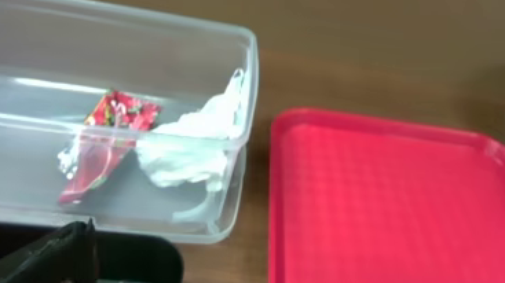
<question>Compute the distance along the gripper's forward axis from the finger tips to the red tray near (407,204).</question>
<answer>About 27.6cm, forward only.</answer>
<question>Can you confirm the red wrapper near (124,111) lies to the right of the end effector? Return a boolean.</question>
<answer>False</answer>
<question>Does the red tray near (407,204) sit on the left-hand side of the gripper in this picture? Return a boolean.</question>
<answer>False</answer>
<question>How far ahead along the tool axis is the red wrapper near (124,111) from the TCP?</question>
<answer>Still 30.5cm.</answer>
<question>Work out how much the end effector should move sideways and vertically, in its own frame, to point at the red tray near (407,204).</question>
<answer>The sideways and vertical offset from the gripper's axis to the red tray near (407,204) is 9.2cm right and 22.6cm down.</answer>
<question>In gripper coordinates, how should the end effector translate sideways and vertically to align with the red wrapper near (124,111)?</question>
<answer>It's 18.4cm left and 13.8cm down in the gripper's frame.</answer>
